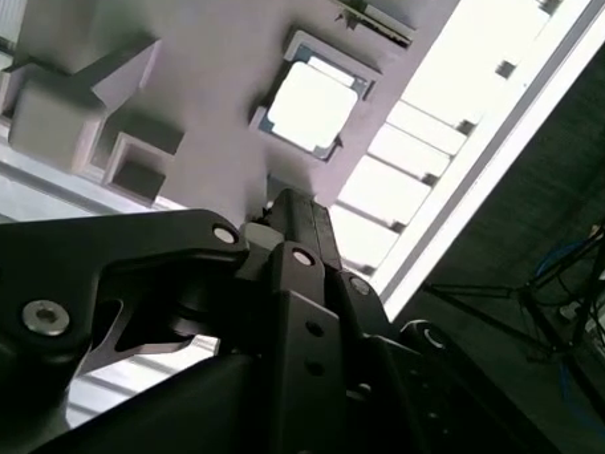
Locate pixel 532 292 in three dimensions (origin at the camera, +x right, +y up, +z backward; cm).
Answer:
(53.8, -15.5, -126.7)

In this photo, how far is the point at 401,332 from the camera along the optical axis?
0.126m

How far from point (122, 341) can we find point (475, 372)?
0.253ft

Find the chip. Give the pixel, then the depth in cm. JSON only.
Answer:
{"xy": [313, 108], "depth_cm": 31.2}

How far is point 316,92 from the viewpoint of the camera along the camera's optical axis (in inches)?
12.13

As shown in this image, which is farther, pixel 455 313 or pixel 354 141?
pixel 455 313

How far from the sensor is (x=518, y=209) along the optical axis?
1317mm

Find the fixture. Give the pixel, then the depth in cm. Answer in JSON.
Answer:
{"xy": [170, 20], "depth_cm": 30.0}

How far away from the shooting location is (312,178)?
13.77 inches

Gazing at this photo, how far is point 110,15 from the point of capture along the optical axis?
0.975 ft

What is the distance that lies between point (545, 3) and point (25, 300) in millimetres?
329

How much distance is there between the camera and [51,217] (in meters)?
0.359

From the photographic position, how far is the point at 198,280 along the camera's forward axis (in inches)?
4.34

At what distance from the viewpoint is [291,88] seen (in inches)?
12.05

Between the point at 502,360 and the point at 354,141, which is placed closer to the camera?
the point at 354,141

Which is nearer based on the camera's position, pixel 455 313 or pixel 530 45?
pixel 530 45

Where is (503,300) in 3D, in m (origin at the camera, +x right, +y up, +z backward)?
(0.527, -0.196, -1.419)

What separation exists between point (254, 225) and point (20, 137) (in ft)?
0.343

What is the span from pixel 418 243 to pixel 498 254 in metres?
1.073
